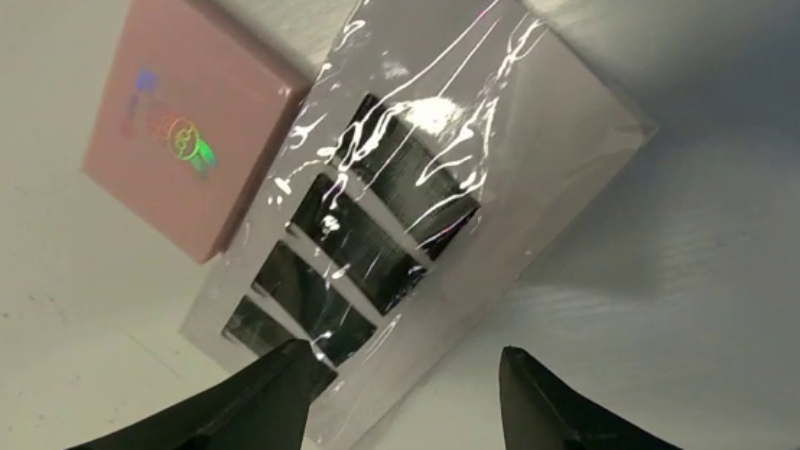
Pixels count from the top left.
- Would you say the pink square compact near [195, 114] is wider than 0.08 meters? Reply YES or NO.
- NO
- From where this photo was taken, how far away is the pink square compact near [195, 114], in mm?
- Estimated at 166 millimeters.
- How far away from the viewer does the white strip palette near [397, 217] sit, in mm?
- The camera is 171 millimeters from the white strip palette near [397, 217].
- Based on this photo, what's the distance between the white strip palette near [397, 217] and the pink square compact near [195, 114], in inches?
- roughly 2.6 inches
